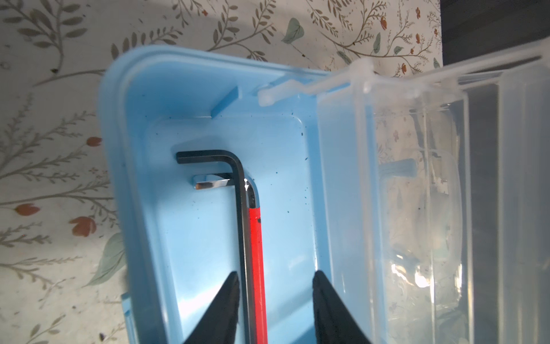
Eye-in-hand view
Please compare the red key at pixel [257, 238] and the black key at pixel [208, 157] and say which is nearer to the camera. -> black key
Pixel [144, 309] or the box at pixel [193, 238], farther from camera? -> box at pixel [193, 238]
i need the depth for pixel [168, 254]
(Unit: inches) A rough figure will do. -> 5
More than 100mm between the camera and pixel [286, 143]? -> yes
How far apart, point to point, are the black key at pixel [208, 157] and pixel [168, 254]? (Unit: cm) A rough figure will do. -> 7
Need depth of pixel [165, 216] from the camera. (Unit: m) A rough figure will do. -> 0.13
